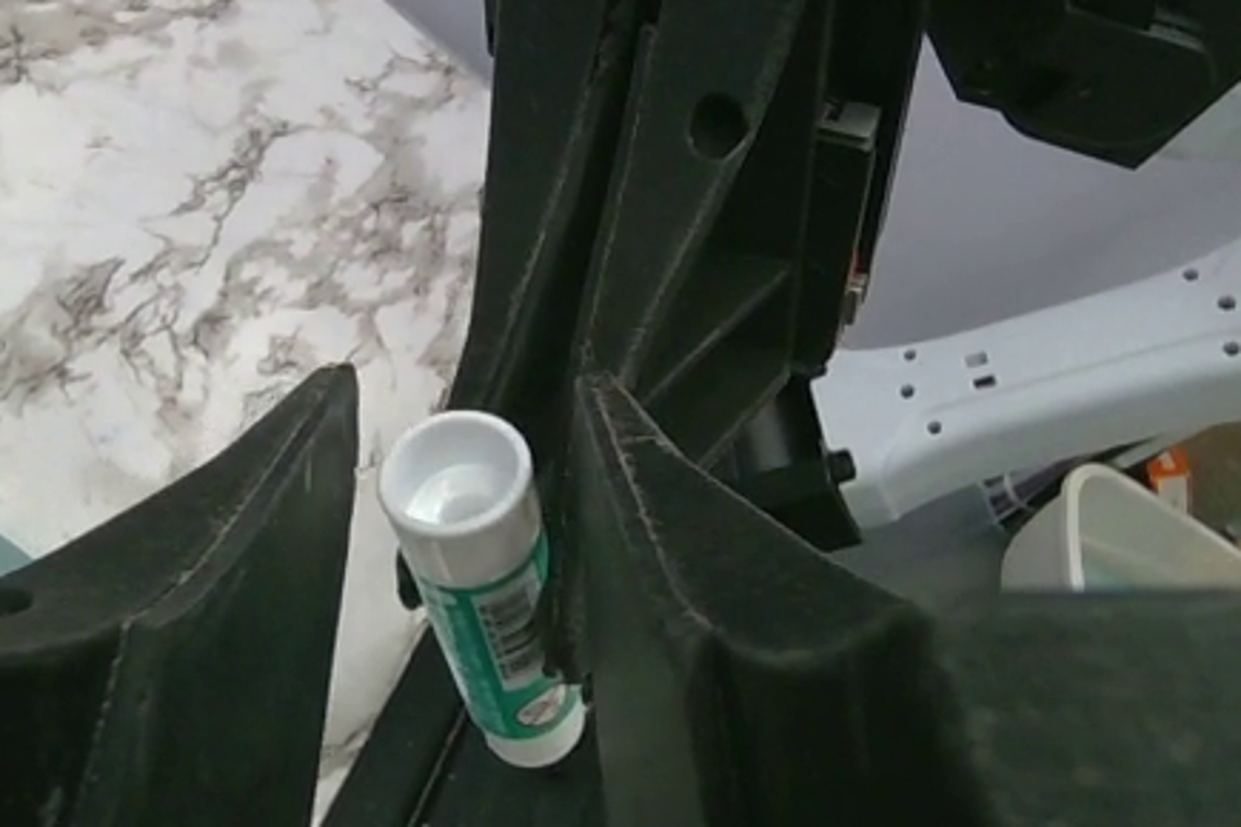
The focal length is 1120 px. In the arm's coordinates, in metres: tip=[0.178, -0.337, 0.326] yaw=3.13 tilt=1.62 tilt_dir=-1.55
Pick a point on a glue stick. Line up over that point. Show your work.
Glue stick: pixel (455, 483)
Where the gripper would land: (461, 393)
Gap right in the picture ≈ 0.000 m
Gap up in the picture ≈ -0.013 m
Picture right, in the arm's axes = (cos(yaw), sin(yaw)) = (cos(3.13), sin(3.13)) = (-1.000, 0.012)
Picture up, in the arm's axes = (-sin(yaw), cos(yaw)) = (-0.012, -1.000)
Move = gap right × picture right + gap up × picture up = 0.000 × (-1.000, 0.012) + (-0.013) × (-0.012, -1.000) = (0.000, 0.013) m
Target = tip + move = (0.178, -0.337) + (0.000, 0.013) = (0.178, -0.324) m
Length of the move = √(0.000² + 0.013²) = 0.013 m
Lined up before the move (within 0.02 m)? 0.013 < 0.02, so yes
